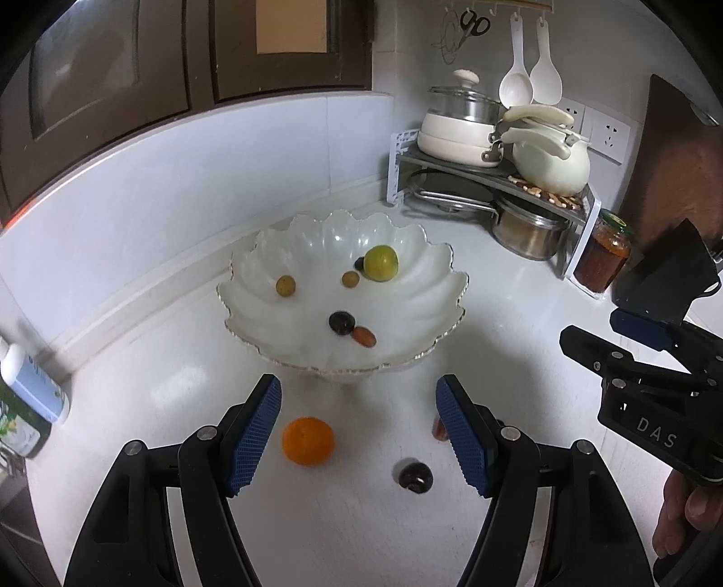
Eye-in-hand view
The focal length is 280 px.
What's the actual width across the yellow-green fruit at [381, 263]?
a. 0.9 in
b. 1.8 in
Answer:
b
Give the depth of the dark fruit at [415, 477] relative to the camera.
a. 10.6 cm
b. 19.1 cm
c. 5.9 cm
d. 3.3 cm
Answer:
b
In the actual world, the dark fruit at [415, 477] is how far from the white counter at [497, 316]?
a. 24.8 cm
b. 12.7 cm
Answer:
a
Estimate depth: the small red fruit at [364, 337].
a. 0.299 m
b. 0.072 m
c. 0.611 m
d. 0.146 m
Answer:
a
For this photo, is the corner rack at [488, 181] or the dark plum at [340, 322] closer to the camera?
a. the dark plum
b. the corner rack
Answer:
a
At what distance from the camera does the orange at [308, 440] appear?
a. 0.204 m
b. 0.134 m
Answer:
a
